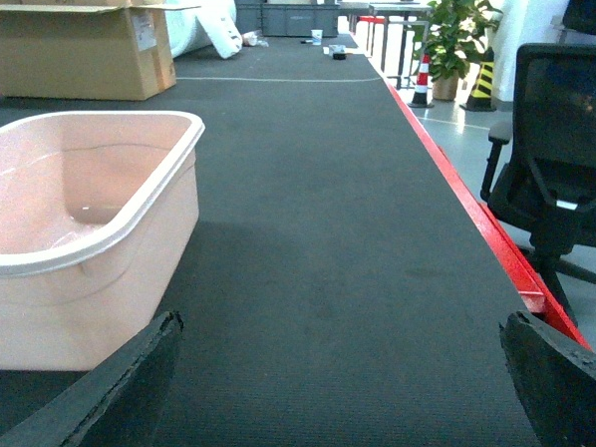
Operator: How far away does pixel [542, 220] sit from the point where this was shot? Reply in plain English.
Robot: It's 134.4 centimeters away.
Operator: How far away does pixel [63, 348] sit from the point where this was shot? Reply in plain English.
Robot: It's 30.7 centimeters away.
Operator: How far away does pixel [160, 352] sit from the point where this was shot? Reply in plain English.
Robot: It's 8.9 centimeters away.
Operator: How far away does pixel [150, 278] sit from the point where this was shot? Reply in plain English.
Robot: It's 37.7 centimeters away.
